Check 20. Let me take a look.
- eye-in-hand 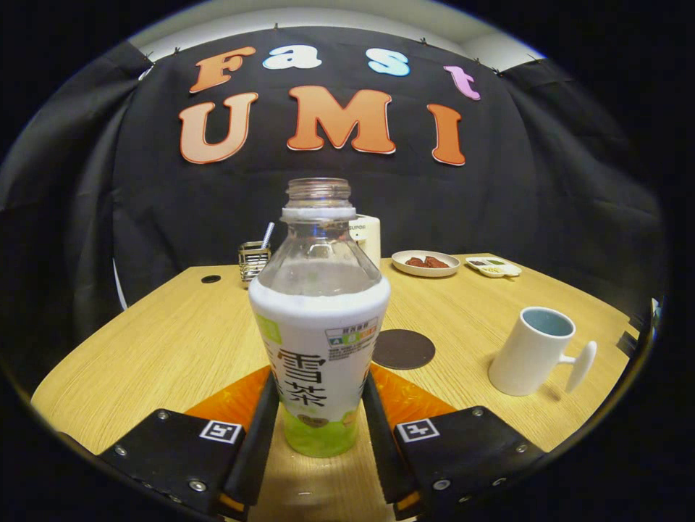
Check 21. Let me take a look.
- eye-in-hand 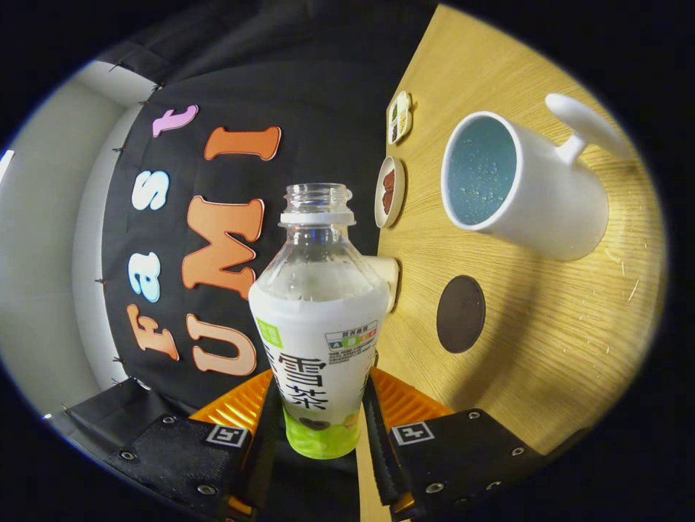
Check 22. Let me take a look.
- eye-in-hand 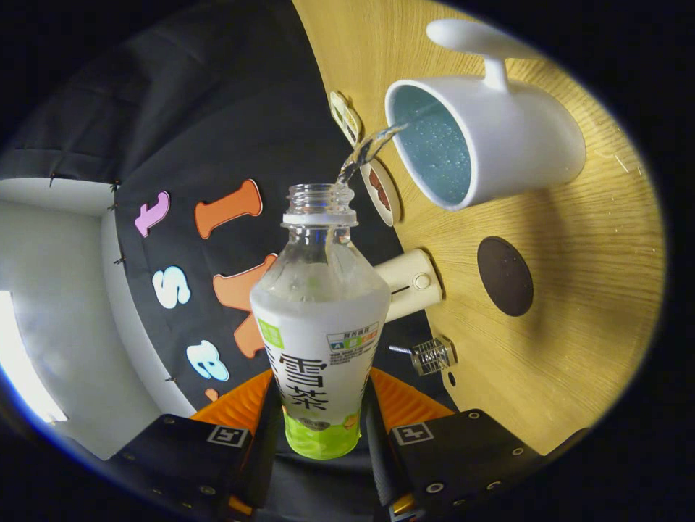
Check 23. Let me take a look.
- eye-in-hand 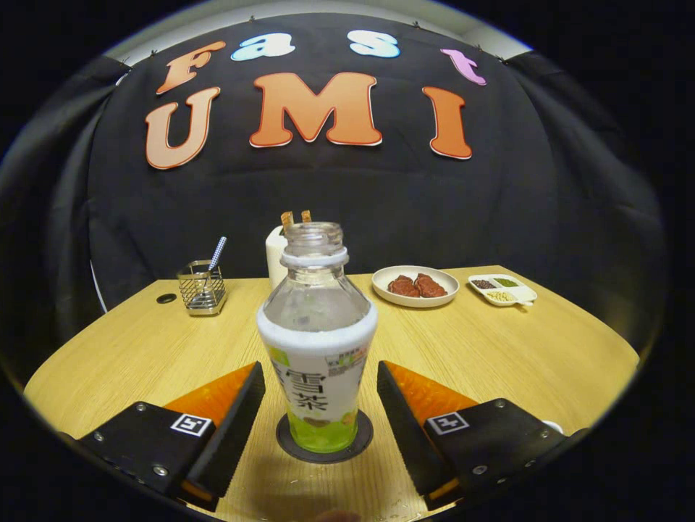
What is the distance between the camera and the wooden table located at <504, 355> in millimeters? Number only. 231
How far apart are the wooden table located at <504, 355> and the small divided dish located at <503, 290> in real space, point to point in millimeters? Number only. 222
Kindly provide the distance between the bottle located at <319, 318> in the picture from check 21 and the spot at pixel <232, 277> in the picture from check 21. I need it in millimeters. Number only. 699
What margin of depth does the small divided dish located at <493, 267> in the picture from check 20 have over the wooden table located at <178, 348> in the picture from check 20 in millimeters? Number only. 326
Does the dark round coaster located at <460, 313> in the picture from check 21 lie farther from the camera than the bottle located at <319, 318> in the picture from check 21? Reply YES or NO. YES
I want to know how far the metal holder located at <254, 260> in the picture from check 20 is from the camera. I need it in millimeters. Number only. 474
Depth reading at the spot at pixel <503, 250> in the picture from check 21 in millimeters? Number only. 178
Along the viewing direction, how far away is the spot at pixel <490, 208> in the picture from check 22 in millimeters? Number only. 192
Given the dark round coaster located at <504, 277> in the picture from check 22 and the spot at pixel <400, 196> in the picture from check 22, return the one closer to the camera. dark round coaster located at <504, 277> in the picture from check 22
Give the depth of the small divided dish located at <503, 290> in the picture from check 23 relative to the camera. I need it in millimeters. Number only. 408
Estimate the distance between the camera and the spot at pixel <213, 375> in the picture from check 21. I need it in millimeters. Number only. 734
